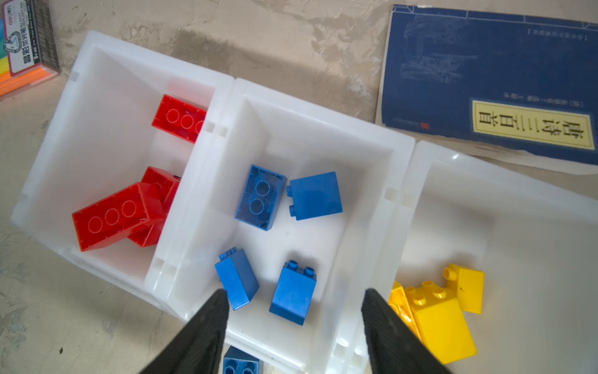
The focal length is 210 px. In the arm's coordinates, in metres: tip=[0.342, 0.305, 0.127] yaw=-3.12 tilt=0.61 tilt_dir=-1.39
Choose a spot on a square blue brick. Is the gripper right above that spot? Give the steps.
Square blue brick: pixel (233, 268)
Where the gripper would land: (306, 257)
Error right in the image ≈ -0.058 m
Error up in the image ≈ -0.004 m
Image right, in the arm's axes = (cos(yaw), sin(yaw)) = (cos(-3.12), sin(-3.12)) = (-1.000, -0.022)
Image up, in the arm's axes = (-sin(yaw), cos(yaw)) = (0.022, -1.000)
Move = error right × image right + error up × image up = -0.058 × (-1.000, -0.022) + (-0.004) × (0.022, -1.000) = (0.058, 0.005) m
New position = tip + move = (0.342, 0.305) + (0.058, 0.005) = (0.400, 0.310) m
Length of the move = √(0.058² + 0.005²) = 0.058 m
Lined up (within 0.02 m)? 0.058 ≥ 0.02, so no
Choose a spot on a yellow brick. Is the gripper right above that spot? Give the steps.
Yellow brick: pixel (437, 312)
Where the gripper would land: (306, 257)
Error right in the image ≈ 0.099 m
Error up in the image ≈ -0.031 m
Image right, in the arm's axes = (cos(yaw), sin(yaw)) = (cos(-3.12), sin(-3.12)) = (-1.000, -0.022)
Image up, in the arm's axes = (-sin(yaw), cos(yaw)) = (0.022, -1.000)
Move = error right × image right + error up × image up = 0.099 × (-1.000, -0.022) + (-0.031) × (0.022, -1.000) = (-0.100, 0.029) m
New position = tip + move = (0.342, 0.305) + (-0.100, 0.029) = (0.242, 0.334) m
Length of the move = √((-0.100)² + 0.029²) = 0.104 m
Lined up (within 0.02 m)? 0.104 ≥ 0.02, so no
